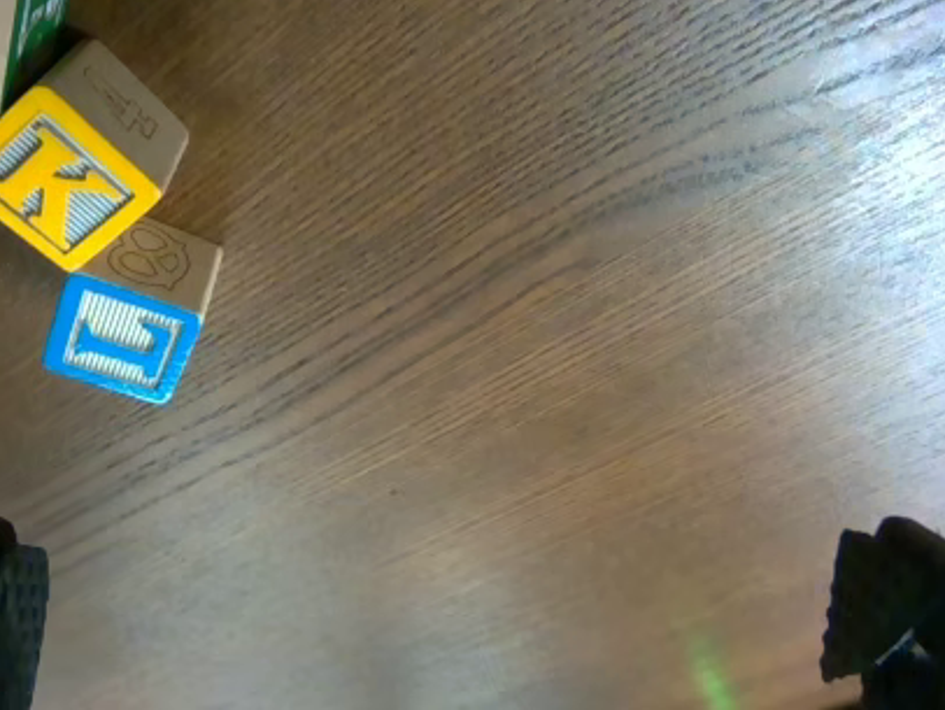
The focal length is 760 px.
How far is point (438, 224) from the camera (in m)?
0.192
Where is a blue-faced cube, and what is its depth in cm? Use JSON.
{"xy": [129, 322], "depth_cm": 16.7}
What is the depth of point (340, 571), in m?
0.274
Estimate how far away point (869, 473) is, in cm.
25.7
